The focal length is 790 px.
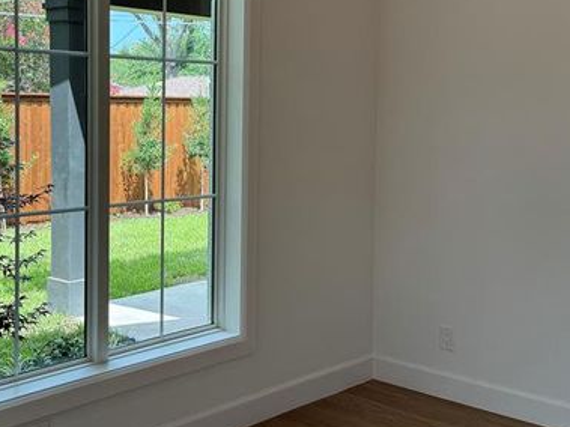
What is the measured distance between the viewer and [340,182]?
4049 millimetres

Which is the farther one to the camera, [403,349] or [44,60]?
[403,349]

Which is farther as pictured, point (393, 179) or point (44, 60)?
point (393, 179)

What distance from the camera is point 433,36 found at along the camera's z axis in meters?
4.04

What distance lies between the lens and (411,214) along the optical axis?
421 cm

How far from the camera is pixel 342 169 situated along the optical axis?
4.05 m

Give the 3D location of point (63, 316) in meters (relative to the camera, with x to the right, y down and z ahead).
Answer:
(-0.83, 0.39, 2.90)

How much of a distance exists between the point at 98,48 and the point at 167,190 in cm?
71

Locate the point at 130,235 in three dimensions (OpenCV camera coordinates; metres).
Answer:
(-0.62, 0.09, 3.13)

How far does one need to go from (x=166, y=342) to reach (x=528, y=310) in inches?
67.4

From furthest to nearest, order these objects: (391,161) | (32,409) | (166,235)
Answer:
(391,161), (166,235), (32,409)

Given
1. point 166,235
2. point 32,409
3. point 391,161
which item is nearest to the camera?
point 32,409

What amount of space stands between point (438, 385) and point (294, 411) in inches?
31.4

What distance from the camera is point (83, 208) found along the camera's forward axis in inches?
115

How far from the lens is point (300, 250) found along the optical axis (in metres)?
3.84

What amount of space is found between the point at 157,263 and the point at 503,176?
1719mm

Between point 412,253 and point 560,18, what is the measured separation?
133cm

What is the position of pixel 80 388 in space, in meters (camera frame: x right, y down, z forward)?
(-0.74, 0.63, 2.82)

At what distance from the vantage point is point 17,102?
2651 mm

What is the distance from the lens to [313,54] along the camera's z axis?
3776mm

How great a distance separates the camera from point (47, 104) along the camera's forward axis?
2.75 m

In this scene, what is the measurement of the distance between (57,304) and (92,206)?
385mm

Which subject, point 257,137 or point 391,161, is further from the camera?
point 391,161
